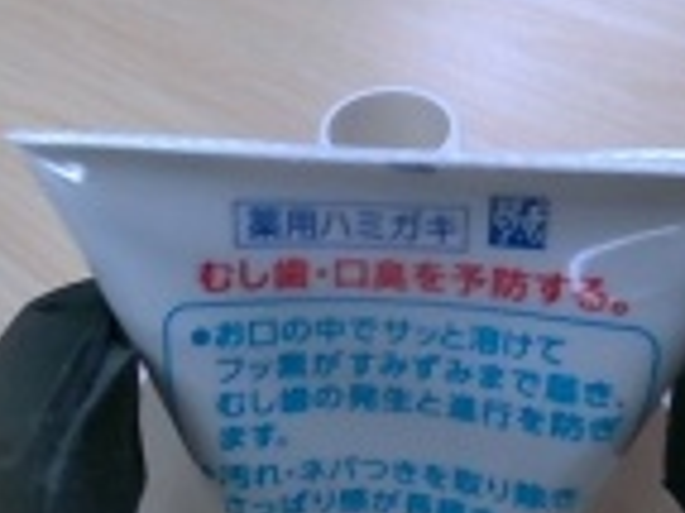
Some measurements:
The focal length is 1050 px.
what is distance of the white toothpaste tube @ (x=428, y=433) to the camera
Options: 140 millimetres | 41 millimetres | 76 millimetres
76 millimetres
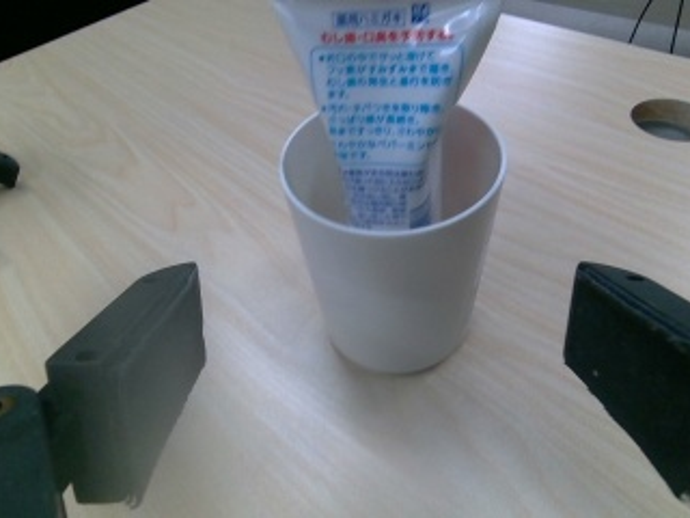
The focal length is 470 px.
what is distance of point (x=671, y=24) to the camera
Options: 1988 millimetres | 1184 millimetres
1184 millimetres
